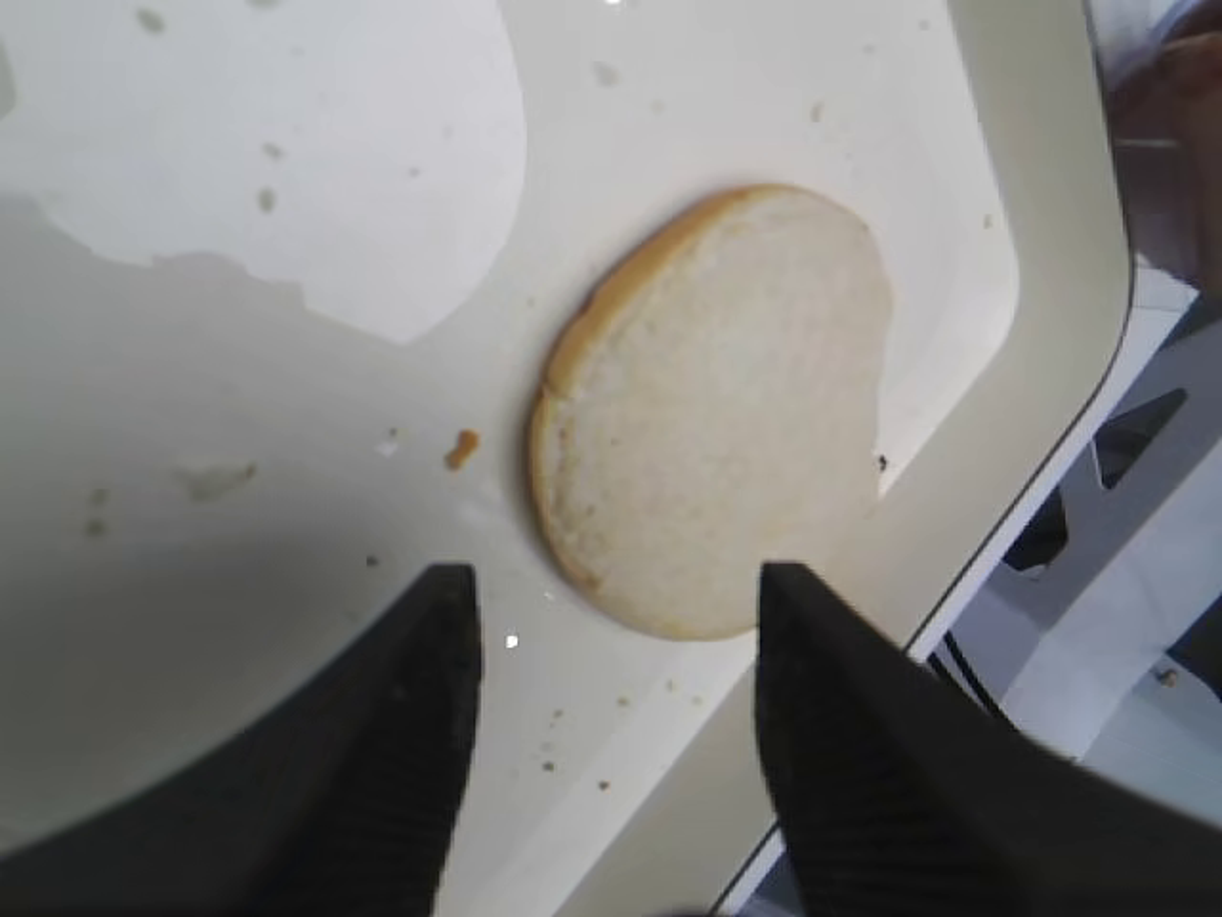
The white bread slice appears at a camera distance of 6.7 inches.
